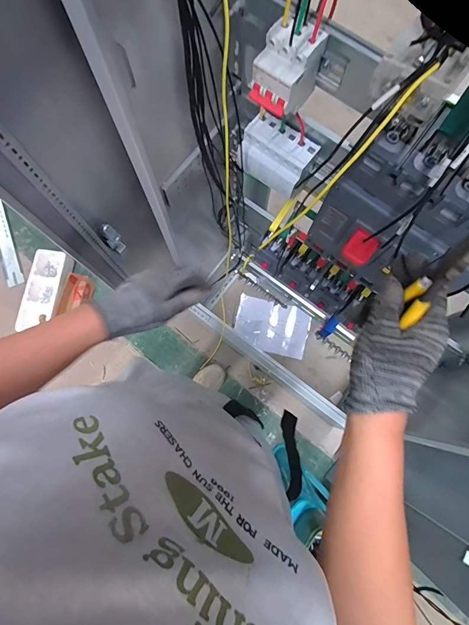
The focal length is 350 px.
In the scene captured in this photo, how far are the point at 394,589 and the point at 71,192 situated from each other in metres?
0.647

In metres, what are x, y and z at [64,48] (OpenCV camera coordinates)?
(-0.180, -0.281, 0.370)

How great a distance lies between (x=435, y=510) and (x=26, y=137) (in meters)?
0.957

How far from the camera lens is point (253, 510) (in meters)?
0.240

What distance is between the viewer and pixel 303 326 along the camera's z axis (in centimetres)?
136.5

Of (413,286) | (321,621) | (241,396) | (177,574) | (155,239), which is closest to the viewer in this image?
(177,574)

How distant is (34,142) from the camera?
17.33 inches

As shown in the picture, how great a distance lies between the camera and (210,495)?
0.735ft

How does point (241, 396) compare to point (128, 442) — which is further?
point (241, 396)

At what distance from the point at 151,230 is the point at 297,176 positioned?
372mm

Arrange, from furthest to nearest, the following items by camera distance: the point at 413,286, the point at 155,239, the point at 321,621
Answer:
the point at 155,239, the point at 413,286, the point at 321,621

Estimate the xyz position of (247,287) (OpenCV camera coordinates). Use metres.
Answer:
(0.053, -0.102, 1.457)

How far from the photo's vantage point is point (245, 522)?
224mm

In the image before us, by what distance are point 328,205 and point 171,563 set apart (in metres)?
0.411

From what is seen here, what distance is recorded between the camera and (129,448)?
0.213m

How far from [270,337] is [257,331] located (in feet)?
0.185

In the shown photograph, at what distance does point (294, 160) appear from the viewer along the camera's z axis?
522mm

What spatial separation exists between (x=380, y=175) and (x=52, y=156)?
0.428m

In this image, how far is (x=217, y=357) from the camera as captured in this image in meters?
1.367

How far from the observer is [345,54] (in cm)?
40.2

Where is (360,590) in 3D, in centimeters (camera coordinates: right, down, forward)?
(10.0, 22.1, 27.8)

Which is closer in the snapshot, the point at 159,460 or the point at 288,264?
the point at 159,460

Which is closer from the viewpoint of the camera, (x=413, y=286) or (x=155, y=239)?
(x=413, y=286)
